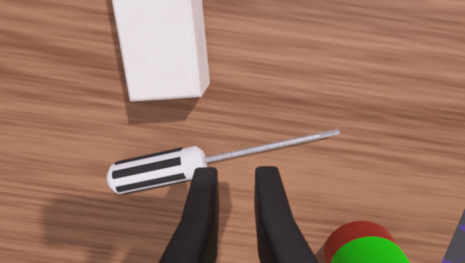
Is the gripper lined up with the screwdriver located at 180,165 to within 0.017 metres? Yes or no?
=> no
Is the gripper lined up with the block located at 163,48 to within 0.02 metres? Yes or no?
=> no
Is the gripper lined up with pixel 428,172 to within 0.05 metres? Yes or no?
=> no
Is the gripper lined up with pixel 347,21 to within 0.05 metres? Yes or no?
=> no
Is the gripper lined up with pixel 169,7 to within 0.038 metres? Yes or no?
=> no
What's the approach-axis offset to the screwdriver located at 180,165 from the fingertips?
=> 3.4 centimetres
